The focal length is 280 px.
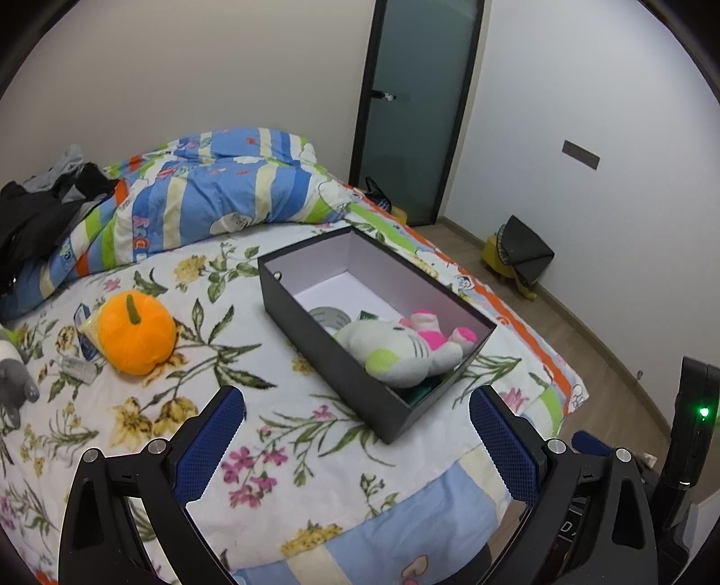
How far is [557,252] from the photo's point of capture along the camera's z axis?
140.9cm

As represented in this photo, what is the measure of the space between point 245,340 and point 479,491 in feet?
1.370

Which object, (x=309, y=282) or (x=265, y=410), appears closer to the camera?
(x=265, y=410)

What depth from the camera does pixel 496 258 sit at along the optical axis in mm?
1570

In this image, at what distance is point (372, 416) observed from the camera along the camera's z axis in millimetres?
327

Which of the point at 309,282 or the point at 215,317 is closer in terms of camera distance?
the point at 215,317

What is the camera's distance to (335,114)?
1.187 metres

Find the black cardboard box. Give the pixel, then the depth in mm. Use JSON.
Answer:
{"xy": [333, 355], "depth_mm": 334}

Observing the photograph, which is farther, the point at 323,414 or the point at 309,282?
the point at 309,282

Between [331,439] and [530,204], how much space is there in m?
1.834

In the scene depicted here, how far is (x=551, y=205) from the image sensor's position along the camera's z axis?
52.95 inches

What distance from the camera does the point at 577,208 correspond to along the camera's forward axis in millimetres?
1199

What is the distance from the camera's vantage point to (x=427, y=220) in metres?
2.098

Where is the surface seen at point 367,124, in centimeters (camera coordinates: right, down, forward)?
(5.4, -101.8, 130.4)

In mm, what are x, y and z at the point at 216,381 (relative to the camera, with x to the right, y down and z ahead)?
(-209, 109, 362)

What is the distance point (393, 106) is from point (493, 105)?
2.529ft

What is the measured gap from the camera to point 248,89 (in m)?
0.876

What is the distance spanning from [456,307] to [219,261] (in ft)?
1.696
